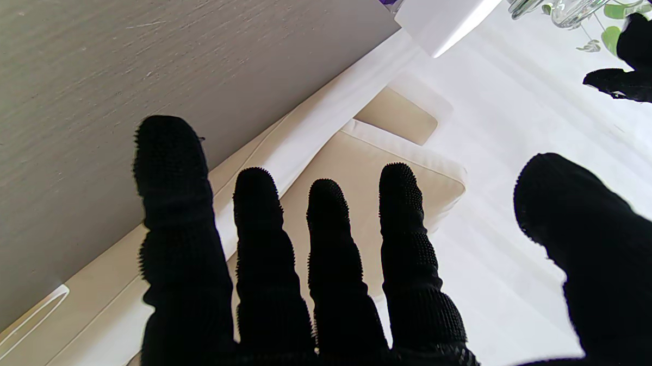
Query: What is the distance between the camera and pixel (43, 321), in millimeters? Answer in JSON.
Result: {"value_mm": 384}
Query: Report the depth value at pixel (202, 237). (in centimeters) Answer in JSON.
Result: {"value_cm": 7.5}
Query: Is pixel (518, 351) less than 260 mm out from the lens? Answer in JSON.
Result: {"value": false}
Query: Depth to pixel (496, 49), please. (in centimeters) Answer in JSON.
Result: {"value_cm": 58.0}
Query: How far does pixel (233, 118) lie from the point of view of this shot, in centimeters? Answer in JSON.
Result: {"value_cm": 36.8}
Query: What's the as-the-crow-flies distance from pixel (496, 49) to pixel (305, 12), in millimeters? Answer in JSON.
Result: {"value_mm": 468}
